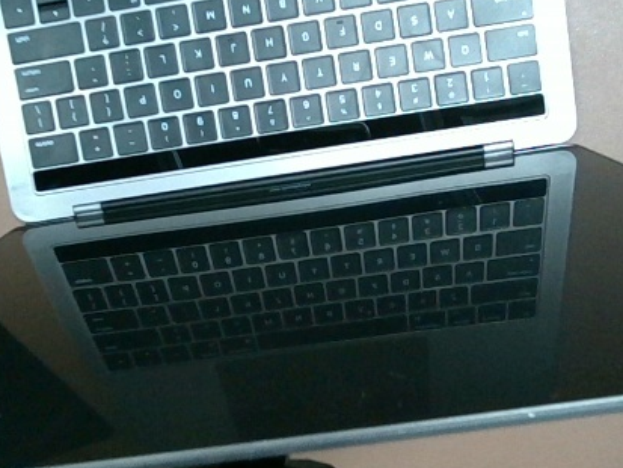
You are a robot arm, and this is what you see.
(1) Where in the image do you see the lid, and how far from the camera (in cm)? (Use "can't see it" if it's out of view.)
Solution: (317, 399), 12.9 centimeters
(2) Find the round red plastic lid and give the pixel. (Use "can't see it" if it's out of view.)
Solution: can't see it
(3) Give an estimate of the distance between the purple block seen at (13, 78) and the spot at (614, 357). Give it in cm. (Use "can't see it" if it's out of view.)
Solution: can't see it
